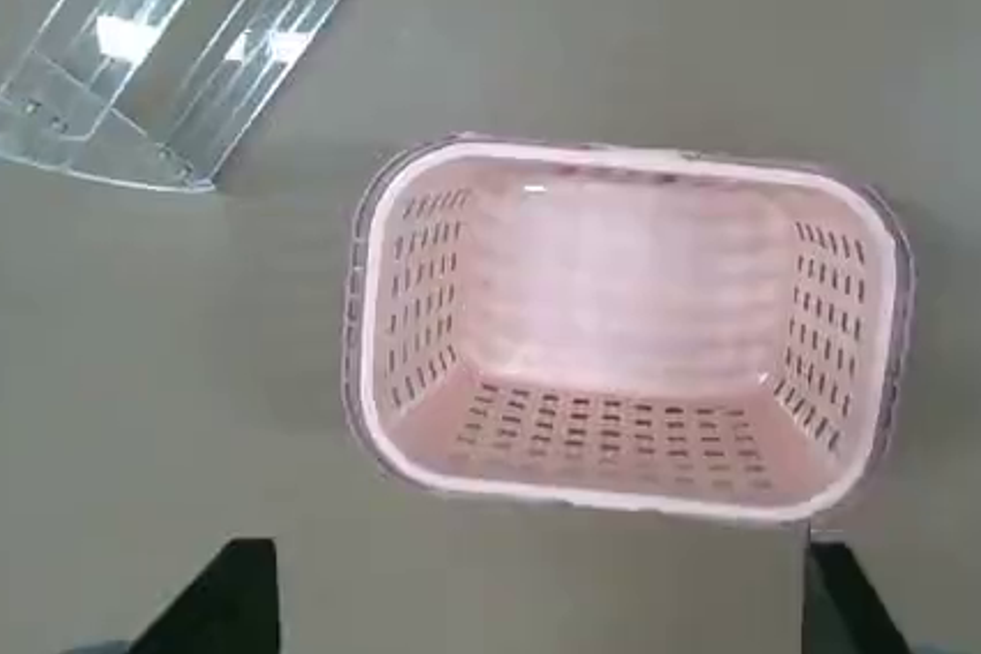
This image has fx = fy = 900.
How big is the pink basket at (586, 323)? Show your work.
Real span ≈ 29.9 cm
Edge pixels: (349, 300), (901, 356)
Span in the image = sqrt((901 - 349)^2 + (356 - 300)^2) = 555 px
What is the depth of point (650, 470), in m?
0.536
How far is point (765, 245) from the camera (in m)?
0.638
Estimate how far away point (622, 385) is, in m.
0.655
